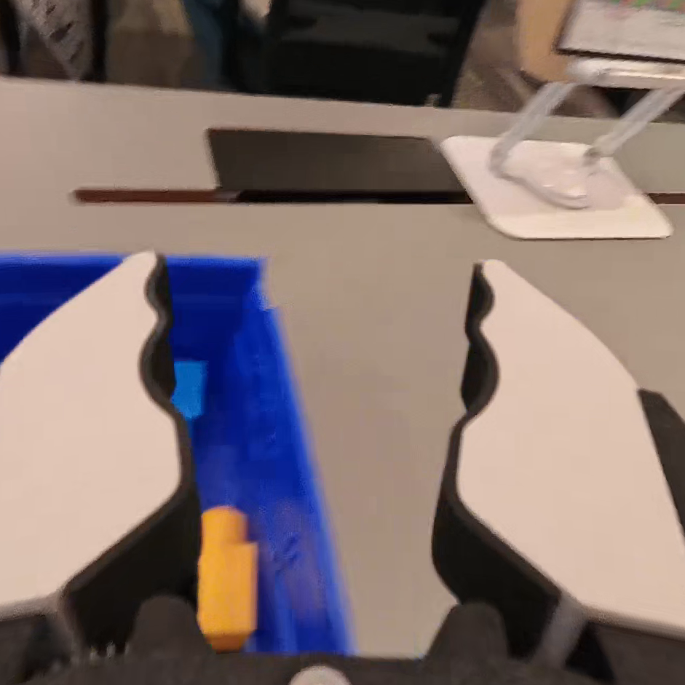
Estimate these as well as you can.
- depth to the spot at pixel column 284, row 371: 27.2 cm.
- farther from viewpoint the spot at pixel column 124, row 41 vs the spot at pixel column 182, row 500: The spot at pixel column 124, row 41.
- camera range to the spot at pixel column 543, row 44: 44.0 cm.
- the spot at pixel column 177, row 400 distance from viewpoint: 32.5 cm.
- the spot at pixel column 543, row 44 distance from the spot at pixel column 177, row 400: 37.7 cm.
